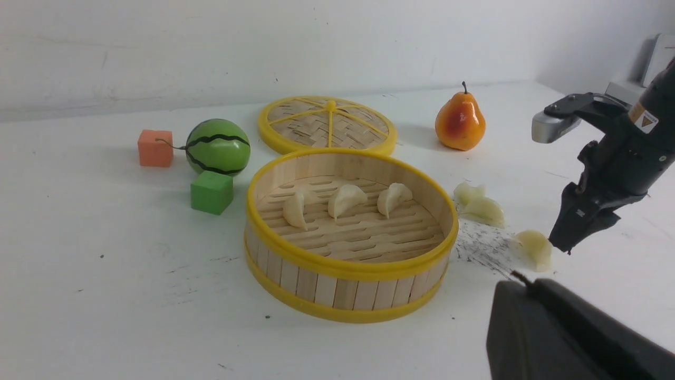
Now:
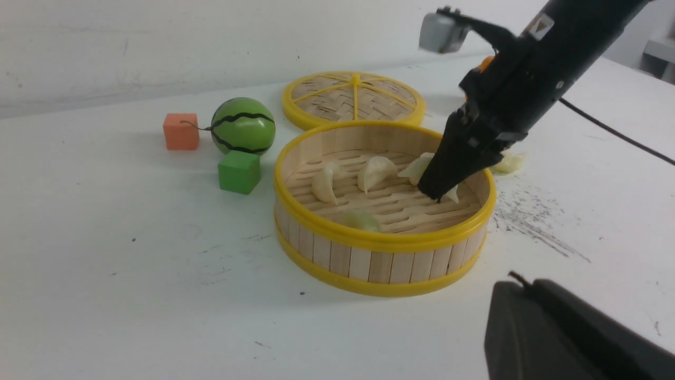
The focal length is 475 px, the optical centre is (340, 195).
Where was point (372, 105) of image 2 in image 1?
[346, 132]
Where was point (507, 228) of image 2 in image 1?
[468, 259]
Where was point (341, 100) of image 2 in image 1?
[317, 125]
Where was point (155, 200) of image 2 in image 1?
[125, 217]
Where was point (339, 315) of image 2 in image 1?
[303, 339]
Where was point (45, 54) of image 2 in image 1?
[21, 63]
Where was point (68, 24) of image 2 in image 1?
[47, 35]
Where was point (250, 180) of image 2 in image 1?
[222, 200]
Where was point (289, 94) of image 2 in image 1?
[265, 116]
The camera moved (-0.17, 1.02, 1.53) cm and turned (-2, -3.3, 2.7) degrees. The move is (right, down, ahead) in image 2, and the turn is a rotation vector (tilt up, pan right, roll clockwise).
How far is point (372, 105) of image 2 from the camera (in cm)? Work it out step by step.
Match in image 1: (346, 132)
Lens distortion: small
With the camera's turn undone = (346, 132) rotated by (2, 3.3, -2.7) degrees = (370, 114)
Parallax in y = 114 - 105 = 9 px, too small to triangulate
Estimated depth: about 67.0 cm
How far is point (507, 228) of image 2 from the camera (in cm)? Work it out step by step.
Match in image 1: (468, 259)
Lens distortion: small
With the camera's turn undone = (468, 259) rotated by (2, 3.3, -2.7) degrees = (500, 236)
Parallax in y = 236 - 228 = 8 px, too small to triangulate
Estimated depth: about 51.4 cm
